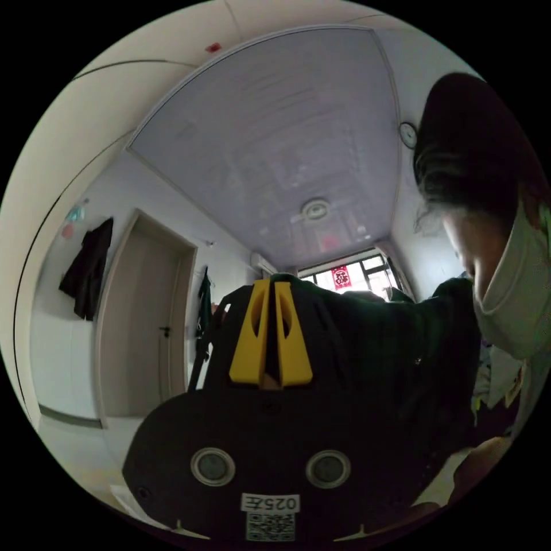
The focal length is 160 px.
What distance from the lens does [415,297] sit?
11.046 feet
